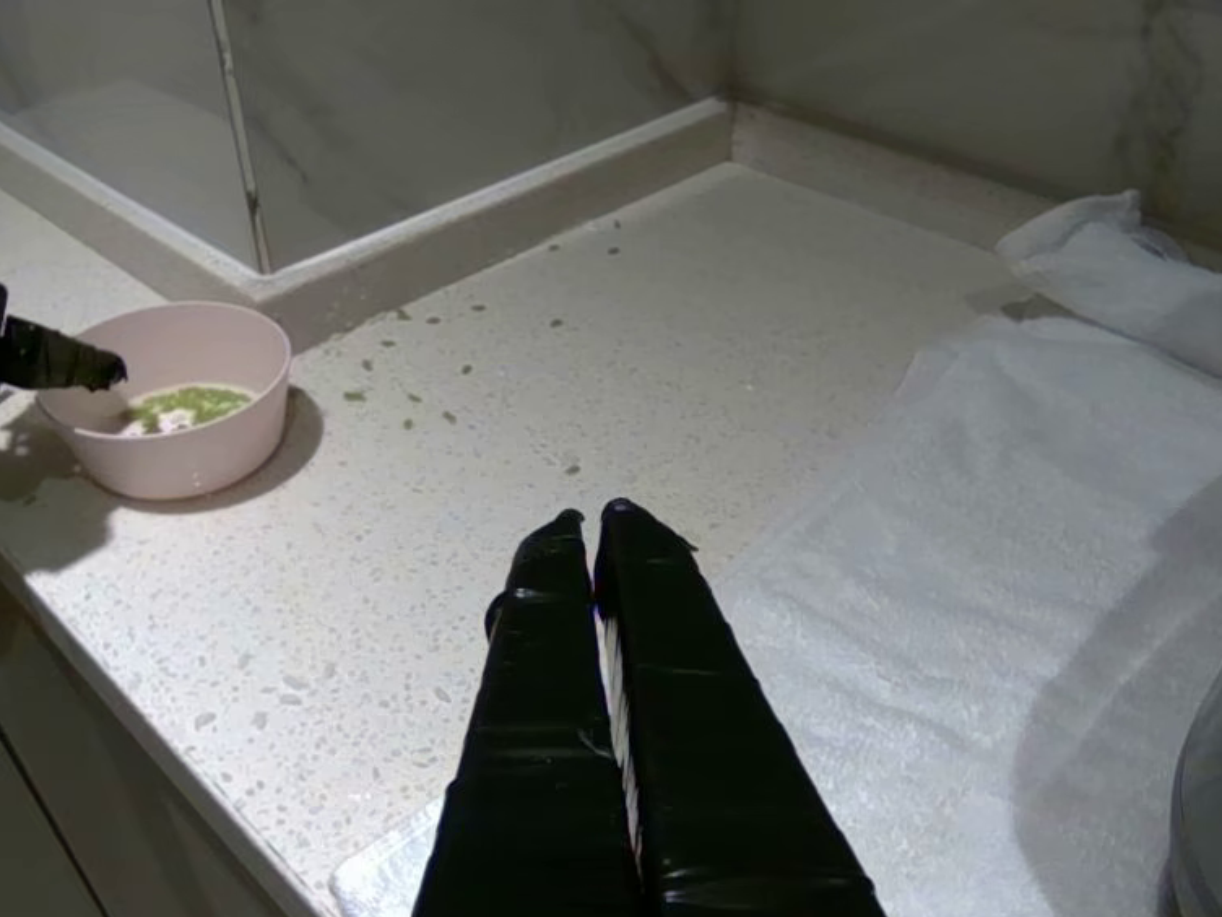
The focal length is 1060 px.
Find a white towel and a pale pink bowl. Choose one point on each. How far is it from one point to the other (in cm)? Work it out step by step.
White towel: pixel (990, 612), depth ≈ 42.7 cm
Pale pink bowl: pixel (195, 338), depth ≈ 55.6 cm
Offset across the image ≈ 38.6 cm
Depth offset = 55.6 − 42.7 = 12.9 cm
Total distance = √(offset across the image² + depth offset²) = √(38.6² + 12.9²) = 40.7 cm
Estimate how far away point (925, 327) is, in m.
0.598
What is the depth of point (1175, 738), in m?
0.381
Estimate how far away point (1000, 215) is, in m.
0.657
